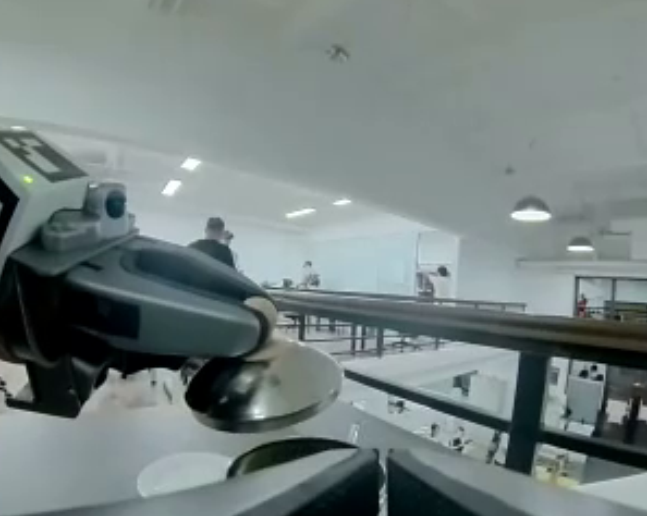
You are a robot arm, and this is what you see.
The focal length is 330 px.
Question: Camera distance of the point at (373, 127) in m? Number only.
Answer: 3.73

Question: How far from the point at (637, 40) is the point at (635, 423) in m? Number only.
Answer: 6.93

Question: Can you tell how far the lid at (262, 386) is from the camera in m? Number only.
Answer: 0.18

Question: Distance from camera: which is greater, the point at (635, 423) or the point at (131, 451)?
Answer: point at (635, 423)

